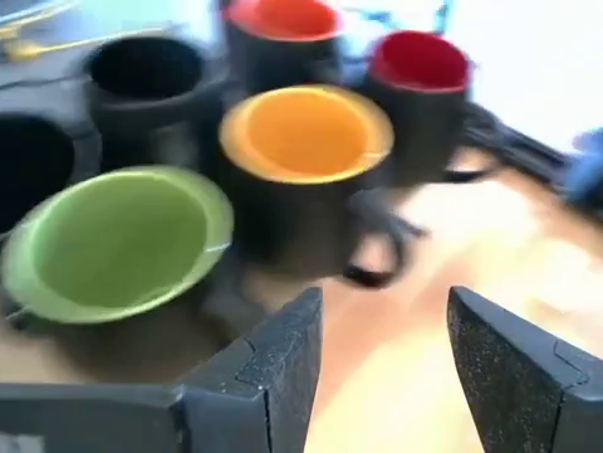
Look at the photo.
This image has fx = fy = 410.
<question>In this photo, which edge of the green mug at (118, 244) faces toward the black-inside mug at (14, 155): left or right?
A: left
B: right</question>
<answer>A</answer>
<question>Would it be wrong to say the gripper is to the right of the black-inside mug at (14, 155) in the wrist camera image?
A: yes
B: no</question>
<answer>B</answer>
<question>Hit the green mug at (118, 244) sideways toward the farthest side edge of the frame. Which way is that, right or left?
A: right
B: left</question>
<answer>A</answer>
